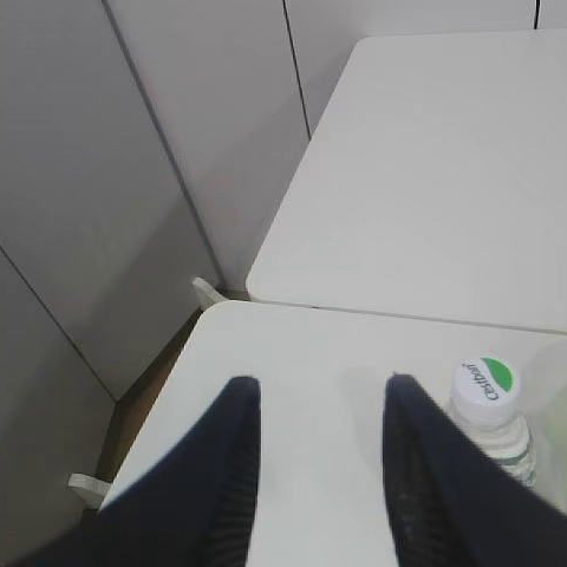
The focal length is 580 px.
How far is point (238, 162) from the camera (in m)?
1.273
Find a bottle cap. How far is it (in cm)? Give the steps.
Position in the image: (487, 384)
Endpoints: (481, 424), (490, 357)
Size in pixels = sqrt((490 - 481)^2 + (424 - 357)^2) = 68 px
Actual size ≈ 3.2 cm
Distance from the camera = focal length * actual size / size in pixels = 580 * 3.2 / 68 = 27.3 cm
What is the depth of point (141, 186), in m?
1.241
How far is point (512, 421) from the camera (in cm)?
28.1
